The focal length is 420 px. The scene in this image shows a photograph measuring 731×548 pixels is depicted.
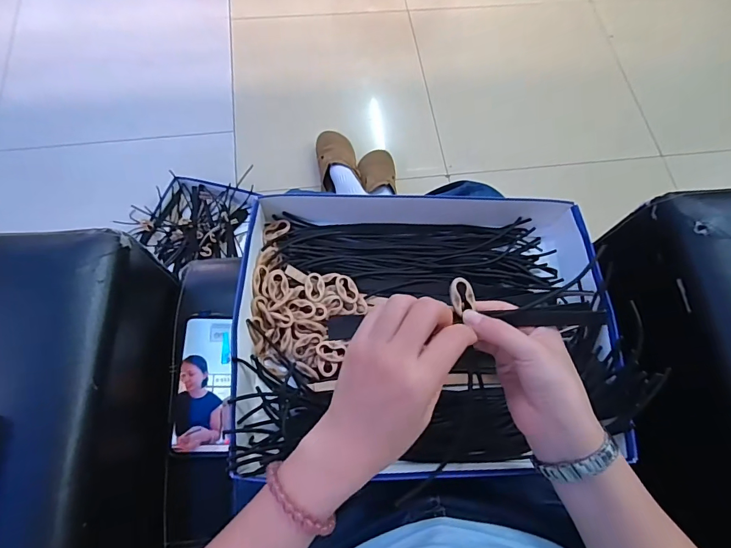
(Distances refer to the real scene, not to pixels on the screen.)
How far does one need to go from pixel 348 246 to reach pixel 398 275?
0.212ft

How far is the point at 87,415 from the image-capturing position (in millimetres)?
370

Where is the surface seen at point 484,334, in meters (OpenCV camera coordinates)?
(0.090, 0.046, 0.318)

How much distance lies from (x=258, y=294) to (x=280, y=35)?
104.0cm

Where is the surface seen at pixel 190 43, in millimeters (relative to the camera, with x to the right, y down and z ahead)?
(-514, -677, 1232)

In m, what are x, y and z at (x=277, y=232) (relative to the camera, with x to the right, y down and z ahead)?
(-0.097, -0.046, 0.461)

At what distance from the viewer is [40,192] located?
1.037 m

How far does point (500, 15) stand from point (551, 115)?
0.374m

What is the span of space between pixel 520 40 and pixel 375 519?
4.486ft

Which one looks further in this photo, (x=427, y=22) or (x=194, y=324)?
(x=427, y=22)

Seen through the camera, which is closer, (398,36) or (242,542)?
(242,542)

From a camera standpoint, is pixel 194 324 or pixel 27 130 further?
pixel 27 130

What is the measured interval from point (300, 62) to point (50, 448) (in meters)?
1.138

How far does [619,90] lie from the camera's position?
1.195m

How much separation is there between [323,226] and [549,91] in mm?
1048

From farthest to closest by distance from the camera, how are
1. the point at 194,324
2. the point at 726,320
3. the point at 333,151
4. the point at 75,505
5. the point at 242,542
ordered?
the point at 333,151, the point at 194,324, the point at 726,320, the point at 75,505, the point at 242,542

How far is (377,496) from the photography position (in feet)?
1.231

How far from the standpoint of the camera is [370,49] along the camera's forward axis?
1.227m

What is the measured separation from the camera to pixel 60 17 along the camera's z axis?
4.465 feet

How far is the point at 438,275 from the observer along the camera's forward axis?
0.460 m

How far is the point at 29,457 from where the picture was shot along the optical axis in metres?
0.344

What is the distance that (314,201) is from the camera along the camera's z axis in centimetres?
47.6

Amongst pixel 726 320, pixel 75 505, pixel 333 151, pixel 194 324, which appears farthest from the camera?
pixel 333 151
